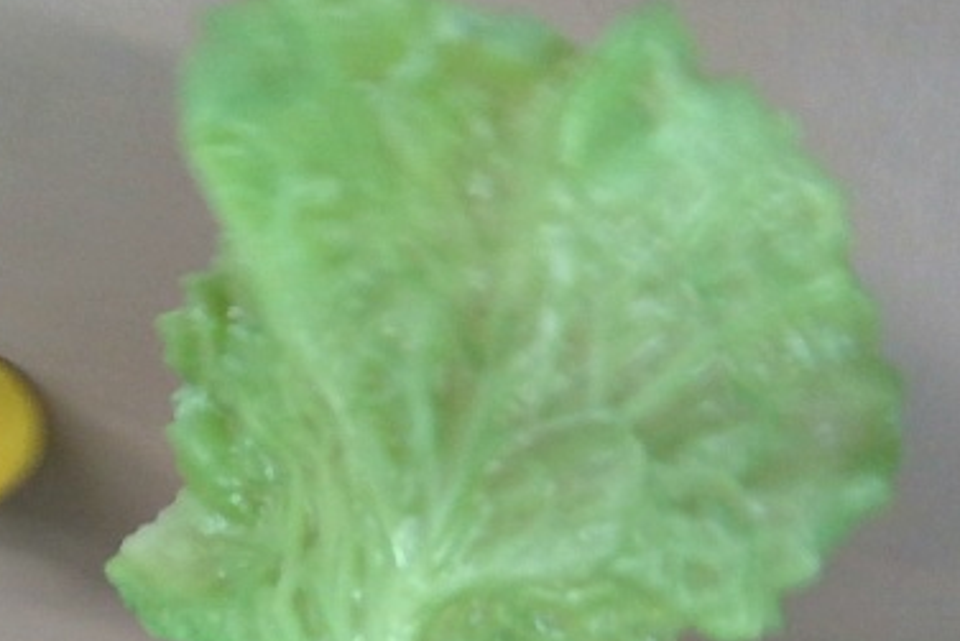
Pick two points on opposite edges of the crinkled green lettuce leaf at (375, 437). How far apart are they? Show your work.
True span ≈ 12.3 cm
Edge pixels: (173, 640), (731, 82)
Span in the image = sqrt((731 - 173)^2 + (640 - 82)^2) = 789 px
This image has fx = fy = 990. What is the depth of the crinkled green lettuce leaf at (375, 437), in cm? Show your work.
Distance = focal length * true span / span in the image = 990 * 12.3 / 789 = 15.4 cm
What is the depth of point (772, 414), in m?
0.150
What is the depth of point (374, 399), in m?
0.142
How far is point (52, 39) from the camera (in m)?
0.240
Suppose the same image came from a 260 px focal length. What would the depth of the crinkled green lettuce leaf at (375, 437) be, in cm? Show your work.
Distance = focal length * true span / span in the image = 260 * 12.3 / 789 = 4.1 cm
